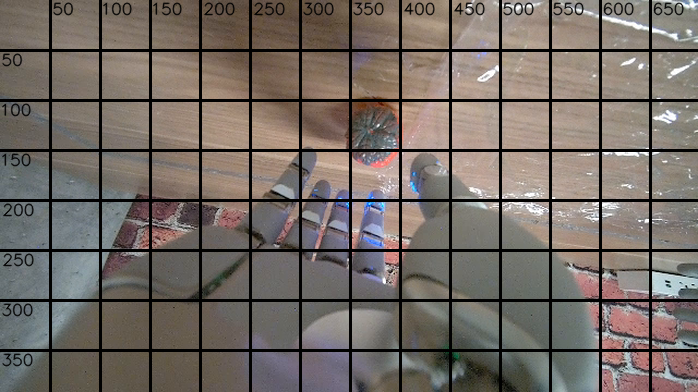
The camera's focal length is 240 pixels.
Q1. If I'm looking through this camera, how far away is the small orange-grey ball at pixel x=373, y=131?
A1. 16 cm.

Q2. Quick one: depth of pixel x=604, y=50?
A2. 12 cm.

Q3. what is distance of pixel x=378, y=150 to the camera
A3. 17 cm.

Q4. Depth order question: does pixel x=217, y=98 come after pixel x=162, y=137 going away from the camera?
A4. No.

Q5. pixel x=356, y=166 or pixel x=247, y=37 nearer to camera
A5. Pixel x=247, y=37.

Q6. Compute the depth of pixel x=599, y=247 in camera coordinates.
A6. 45 cm.

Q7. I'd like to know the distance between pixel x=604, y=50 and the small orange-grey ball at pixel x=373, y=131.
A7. 12 cm.

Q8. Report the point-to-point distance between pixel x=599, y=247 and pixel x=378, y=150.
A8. 54 cm.

